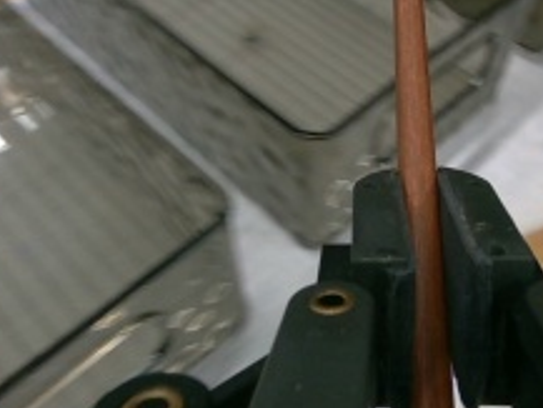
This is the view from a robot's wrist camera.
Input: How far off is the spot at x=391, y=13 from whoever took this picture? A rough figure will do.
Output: 323 mm
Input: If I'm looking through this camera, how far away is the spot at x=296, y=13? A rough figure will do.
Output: 338 mm
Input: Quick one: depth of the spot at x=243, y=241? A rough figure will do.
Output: 248 mm
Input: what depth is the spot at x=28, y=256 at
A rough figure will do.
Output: 250 mm
